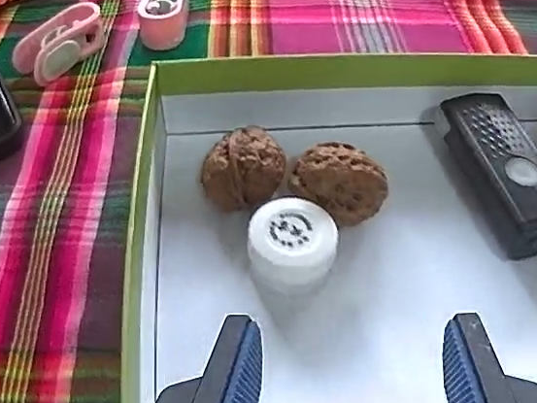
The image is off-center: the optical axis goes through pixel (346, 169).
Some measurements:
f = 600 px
Operator: Suppose the camera sits at the origin with axes x forward, y left, z up. Where, in cm, is the black remote?
Robot: (19.3, -5.2, -0.3)
